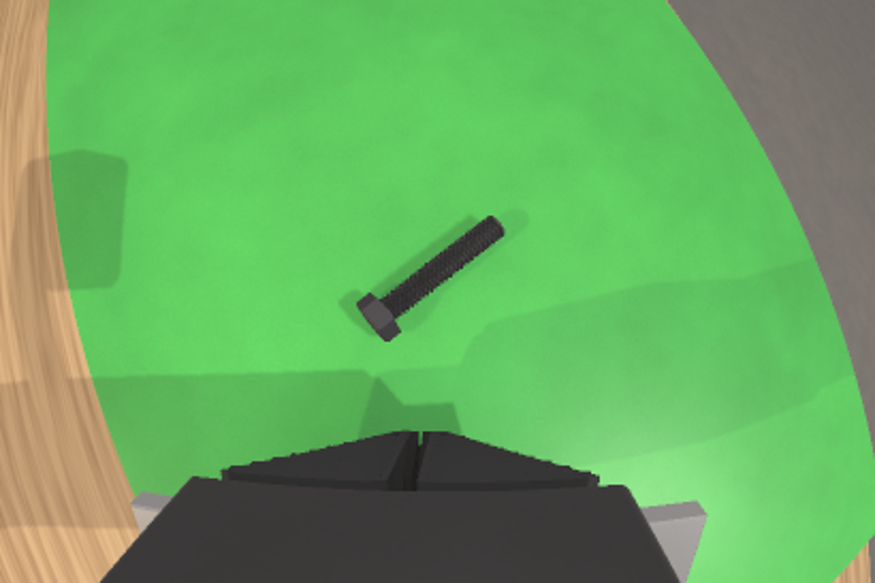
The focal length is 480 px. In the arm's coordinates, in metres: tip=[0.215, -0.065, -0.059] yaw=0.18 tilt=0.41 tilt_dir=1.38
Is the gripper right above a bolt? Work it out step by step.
Bolt: pixel (427, 278)
Where the gripper would land: (419, 445)
Offset right in the picture ≈ 0.001 m
Offset up in the picture ≈ 0.047 m
Picture right, in the arm's axes = (cos(yaw), sin(yaw)) = (cos(0.18), sin(0.18)) = (0.984, 0.179)
Picture up, in the arm's axes = (-sin(yaw), cos(yaw)) = (-0.179, 0.984)
Move = offset right × picture right + offset up × picture up = 0.001 × (0.984, 0.179) + 0.047 × (-0.179, 0.984) = (-0.007, 0.046) m
Goal = tip + move = (0.215, -0.065) + (-0.007, 0.046) = (0.208, -0.019) m
Length of the move = √((-0.007)² + 0.046²) = 0.047 m
Lined up (within 0.02 m)? 0.047 ≥ 0.02, so no
